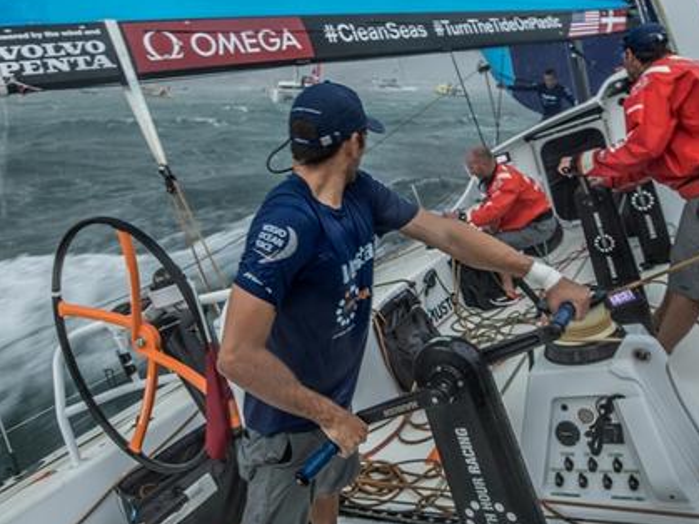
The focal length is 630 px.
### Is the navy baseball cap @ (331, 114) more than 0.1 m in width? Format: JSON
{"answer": true}

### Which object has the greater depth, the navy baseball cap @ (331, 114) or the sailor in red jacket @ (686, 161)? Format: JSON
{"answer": "sailor in red jacket"}

